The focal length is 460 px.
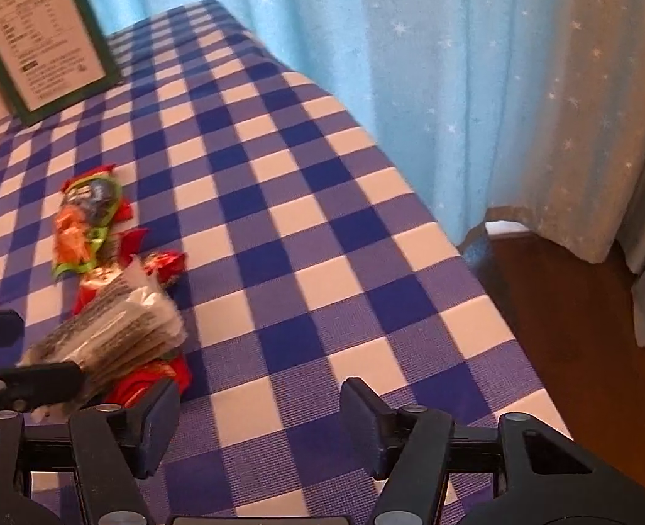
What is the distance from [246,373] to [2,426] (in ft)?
0.49

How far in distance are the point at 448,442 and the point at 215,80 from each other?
1.345ft

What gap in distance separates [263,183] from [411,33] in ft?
1.97

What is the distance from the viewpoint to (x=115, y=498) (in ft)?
0.19

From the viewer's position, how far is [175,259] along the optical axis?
250 mm

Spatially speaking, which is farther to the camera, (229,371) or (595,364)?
(595,364)

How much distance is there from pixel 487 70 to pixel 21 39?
0.79 m

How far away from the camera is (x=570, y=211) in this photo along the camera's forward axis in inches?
43.75

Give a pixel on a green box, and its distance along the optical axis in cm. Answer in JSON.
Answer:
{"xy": [35, 28], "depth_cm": 37.7}

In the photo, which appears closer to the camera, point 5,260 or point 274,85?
point 5,260

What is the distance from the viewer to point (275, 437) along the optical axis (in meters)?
0.19

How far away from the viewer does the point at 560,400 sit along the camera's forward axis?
3.129ft

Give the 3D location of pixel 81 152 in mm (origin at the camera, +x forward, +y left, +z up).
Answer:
(374, 213, 101)

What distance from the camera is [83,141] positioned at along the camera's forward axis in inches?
15.02

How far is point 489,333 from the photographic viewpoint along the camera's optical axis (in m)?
0.21

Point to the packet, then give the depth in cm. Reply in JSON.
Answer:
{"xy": [123, 330], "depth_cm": 19.9}

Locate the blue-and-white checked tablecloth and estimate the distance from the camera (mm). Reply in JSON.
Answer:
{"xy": [323, 230], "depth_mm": 273}

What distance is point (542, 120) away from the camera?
97.6cm

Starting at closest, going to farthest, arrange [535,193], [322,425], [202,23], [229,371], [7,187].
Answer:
[322,425] → [229,371] → [7,187] → [202,23] → [535,193]

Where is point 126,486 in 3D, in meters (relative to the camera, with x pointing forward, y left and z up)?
(0.062, 0.029, -0.035)
